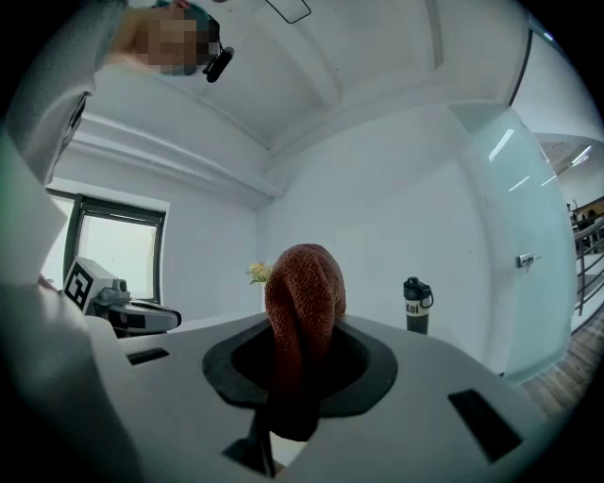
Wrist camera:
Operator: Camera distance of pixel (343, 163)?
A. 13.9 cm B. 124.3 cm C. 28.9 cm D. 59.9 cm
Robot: B. 124.3 cm
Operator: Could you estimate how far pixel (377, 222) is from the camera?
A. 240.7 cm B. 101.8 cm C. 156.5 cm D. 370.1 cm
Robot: B. 101.8 cm
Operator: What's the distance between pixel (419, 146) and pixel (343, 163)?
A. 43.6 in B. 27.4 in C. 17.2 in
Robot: B. 27.4 in
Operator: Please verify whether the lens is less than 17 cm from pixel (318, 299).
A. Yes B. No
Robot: A. Yes
